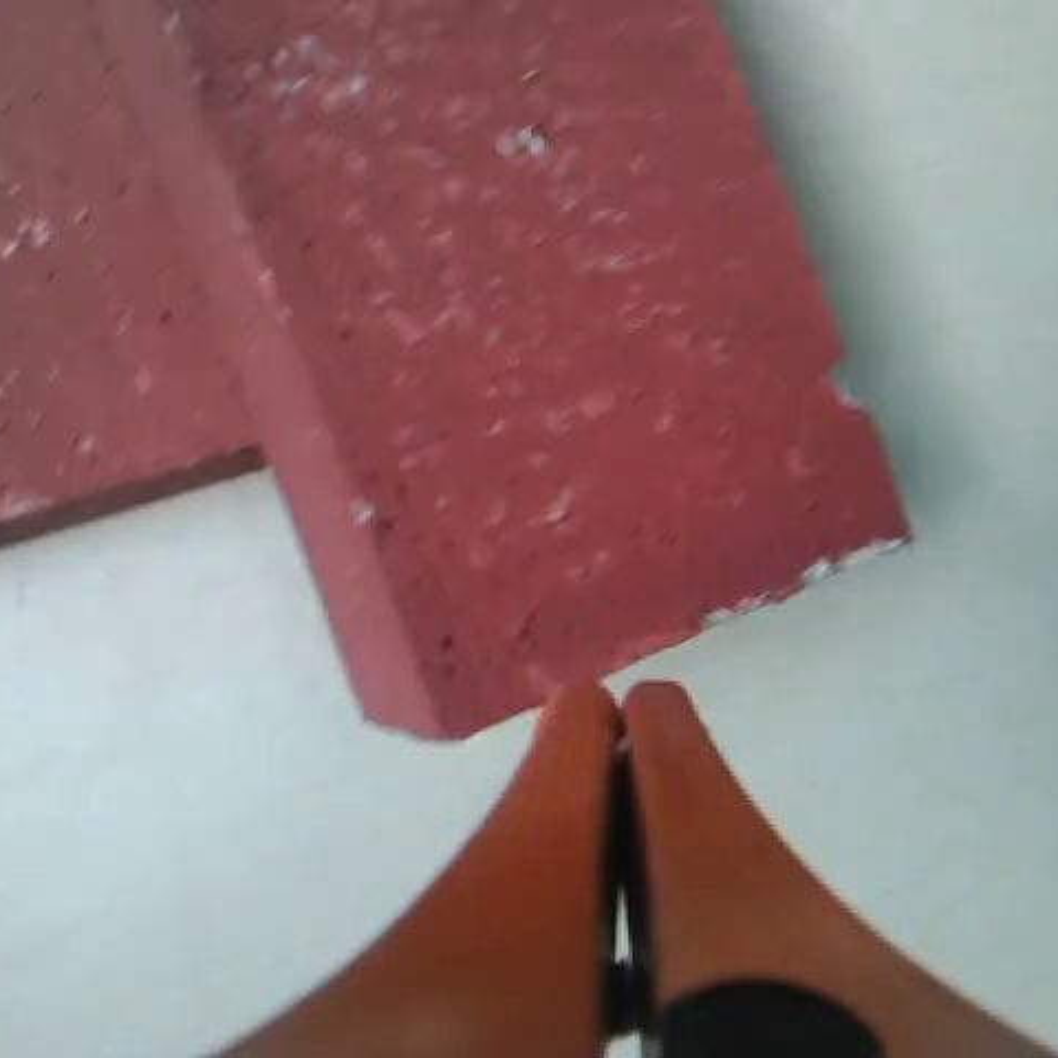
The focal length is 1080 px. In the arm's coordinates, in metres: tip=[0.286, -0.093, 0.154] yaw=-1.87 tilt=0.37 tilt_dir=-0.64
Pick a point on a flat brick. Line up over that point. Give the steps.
Flat brick: at (27, 289)
Where the gripper would land: (559, 650)
Offset right in the picture ≈ -0.107 m
Offset up in the picture ≈ 0.069 m
Picture right, in the arm's axes = (cos(yaw), sin(yaw)) = (cos(-1.87), sin(-1.87)) = (-0.295, -0.956)
Picture up, in the arm's axes = (-sin(yaw), cos(yaw)) = (0.956, -0.295)
Move = offset right · picture right + offset up · picture up = -0.107 · (-0.295, -0.956) + 0.069 · (0.956, -0.295) = (0.098, 0.082) m
Goal = tip + move = (0.286, -0.093) + (0.098, 0.082) = (0.384, -0.011) m
Length of the move = √(0.098² + 0.082²) = 0.128 m
Already lined up (within 0.02 m)? 0.128 ≥ 0.02, so no
